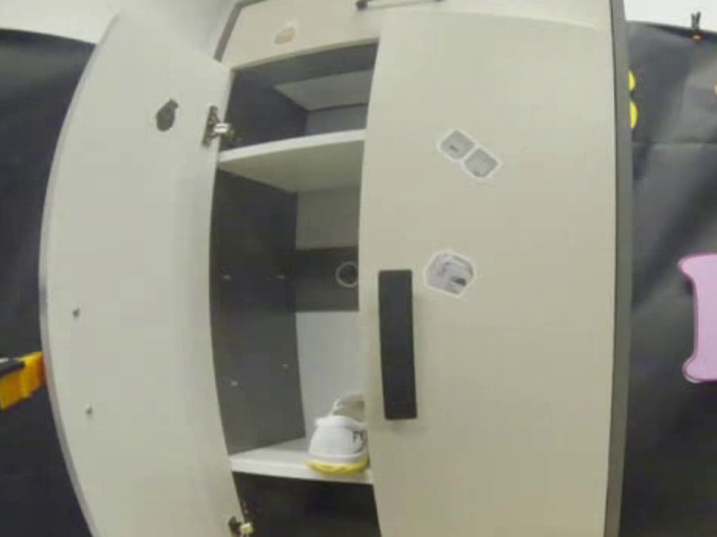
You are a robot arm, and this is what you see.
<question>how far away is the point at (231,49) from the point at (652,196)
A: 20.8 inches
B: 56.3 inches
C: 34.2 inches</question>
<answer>C</answer>
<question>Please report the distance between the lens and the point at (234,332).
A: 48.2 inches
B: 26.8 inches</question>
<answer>B</answer>
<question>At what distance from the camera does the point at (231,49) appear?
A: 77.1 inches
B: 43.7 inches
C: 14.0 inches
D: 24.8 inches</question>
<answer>D</answer>
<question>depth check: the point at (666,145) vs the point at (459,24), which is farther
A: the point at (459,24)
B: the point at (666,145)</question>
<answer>B</answer>
